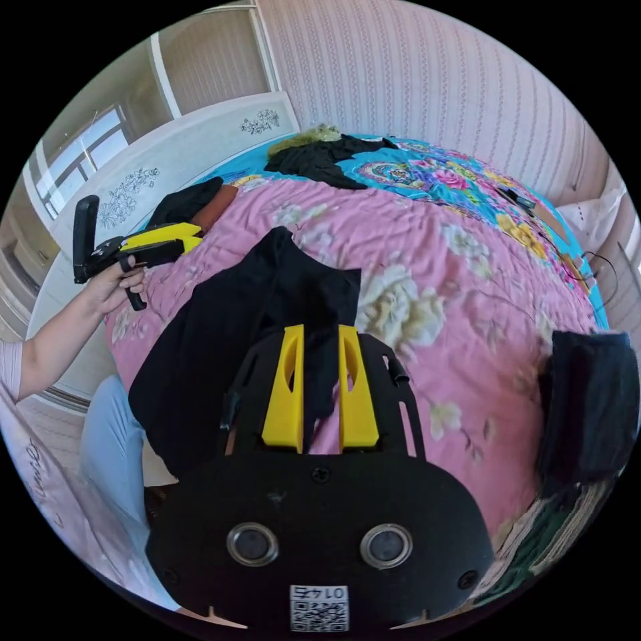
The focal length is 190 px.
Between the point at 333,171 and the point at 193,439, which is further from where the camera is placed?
the point at 333,171

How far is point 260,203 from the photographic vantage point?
49.2 cm

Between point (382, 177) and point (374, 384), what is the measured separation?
73.9 cm

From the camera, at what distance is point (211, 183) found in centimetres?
48.5

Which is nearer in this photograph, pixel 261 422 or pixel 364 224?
pixel 261 422

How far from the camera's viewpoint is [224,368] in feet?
0.856

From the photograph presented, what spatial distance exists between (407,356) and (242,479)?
0.842ft

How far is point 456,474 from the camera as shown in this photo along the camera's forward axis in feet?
0.543

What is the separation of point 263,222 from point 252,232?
0.042 metres

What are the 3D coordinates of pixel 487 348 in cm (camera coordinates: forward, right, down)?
(23.2, 27.1, 3.3)

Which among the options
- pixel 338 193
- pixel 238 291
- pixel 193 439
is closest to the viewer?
pixel 193 439

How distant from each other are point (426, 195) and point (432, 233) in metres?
0.249

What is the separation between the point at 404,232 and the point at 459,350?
27.2cm

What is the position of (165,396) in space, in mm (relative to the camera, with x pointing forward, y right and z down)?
(266, -292, 127)

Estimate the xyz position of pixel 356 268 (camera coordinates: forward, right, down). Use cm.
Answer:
(33.8, 6.7, -11.3)

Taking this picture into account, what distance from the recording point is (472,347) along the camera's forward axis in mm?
239

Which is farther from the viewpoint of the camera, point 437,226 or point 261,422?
point 437,226

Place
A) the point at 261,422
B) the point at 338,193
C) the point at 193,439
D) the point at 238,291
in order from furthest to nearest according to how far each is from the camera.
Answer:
1. the point at 338,193
2. the point at 238,291
3. the point at 193,439
4. the point at 261,422

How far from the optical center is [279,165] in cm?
65.9

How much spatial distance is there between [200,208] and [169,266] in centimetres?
20.2

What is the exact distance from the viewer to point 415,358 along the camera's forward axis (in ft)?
0.814

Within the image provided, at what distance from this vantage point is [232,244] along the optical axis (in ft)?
1.371

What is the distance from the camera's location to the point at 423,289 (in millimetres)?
297
